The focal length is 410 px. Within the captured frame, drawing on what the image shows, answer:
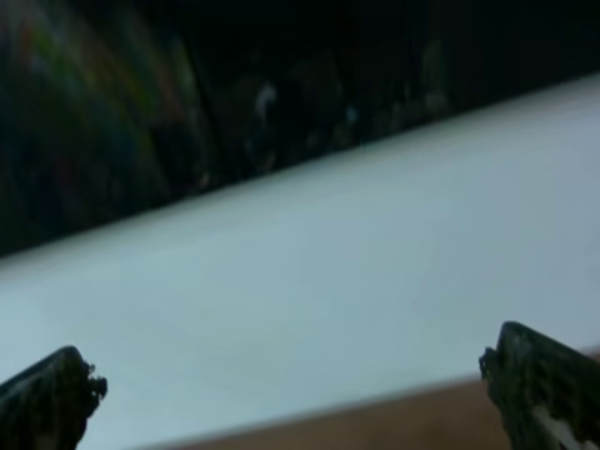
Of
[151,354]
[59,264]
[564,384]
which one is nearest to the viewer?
[564,384]

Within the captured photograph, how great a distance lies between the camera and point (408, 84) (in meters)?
0.557

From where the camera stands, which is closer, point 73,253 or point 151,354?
point 73,253

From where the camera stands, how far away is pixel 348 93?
22.01 inches

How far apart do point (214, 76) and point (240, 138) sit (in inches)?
3.53

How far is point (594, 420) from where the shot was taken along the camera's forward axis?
6.5 cm

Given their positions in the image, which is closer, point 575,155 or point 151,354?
point 575,155

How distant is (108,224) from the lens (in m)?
0.609

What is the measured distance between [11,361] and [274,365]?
427mm

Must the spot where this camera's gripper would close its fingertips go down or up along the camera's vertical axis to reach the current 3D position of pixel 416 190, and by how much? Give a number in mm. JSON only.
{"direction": "up", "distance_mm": 80}

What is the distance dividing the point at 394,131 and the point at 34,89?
510 mm

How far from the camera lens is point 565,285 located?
1.956ft

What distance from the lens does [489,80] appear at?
0.555m

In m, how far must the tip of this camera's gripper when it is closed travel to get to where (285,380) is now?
0.591

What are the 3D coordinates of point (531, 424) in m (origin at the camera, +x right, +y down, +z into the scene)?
(0.041, 0.036, 0.075)

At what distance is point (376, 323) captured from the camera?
61.2 centimetres

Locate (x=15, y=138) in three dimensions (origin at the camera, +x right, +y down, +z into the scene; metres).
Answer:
(-0.418, -0.128, 0.567)

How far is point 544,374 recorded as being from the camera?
7.5cm

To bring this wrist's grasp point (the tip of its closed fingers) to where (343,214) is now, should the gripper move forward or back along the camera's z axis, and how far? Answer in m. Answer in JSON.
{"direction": "forward", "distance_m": 0.458}

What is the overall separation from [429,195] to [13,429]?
53.2 cm

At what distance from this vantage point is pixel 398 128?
1.876 ft

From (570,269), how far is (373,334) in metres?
0.290

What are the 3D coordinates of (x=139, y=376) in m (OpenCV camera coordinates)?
(-0.260, 0.246, 0.640)

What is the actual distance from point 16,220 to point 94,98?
0.237 m

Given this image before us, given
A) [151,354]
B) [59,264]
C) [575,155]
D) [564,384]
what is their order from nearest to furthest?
[564,384] → [575,155] → [59,264] → [151,354]

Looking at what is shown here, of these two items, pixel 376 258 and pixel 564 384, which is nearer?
pixel 564 384

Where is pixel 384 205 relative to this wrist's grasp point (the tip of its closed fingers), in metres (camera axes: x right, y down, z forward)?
(0.118, -0.060, 0.455)
